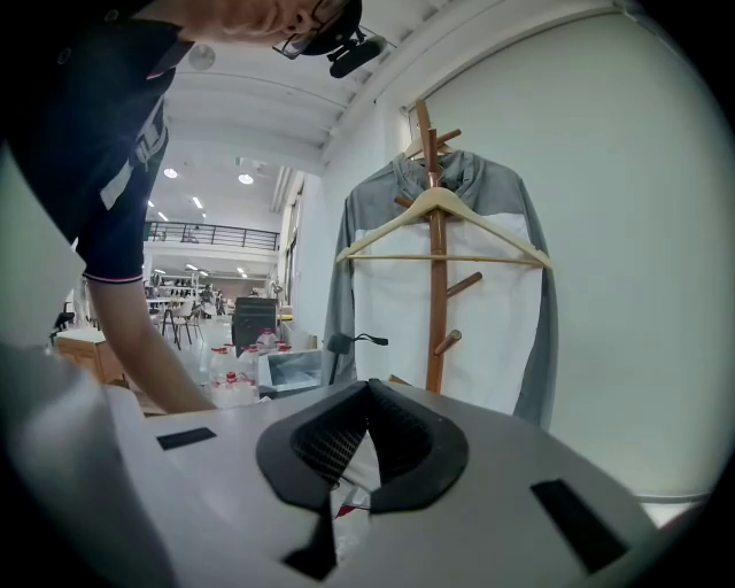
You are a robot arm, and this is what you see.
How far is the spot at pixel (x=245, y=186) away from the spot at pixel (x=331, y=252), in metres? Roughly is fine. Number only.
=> 5.6
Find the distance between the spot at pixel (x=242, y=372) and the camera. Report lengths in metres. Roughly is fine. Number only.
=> 1.0
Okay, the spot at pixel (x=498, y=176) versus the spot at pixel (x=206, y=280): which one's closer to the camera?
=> spot at pixel (x=498, y=176)
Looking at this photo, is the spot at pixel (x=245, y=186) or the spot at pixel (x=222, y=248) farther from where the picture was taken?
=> spot at pixel (x=222, y=248)
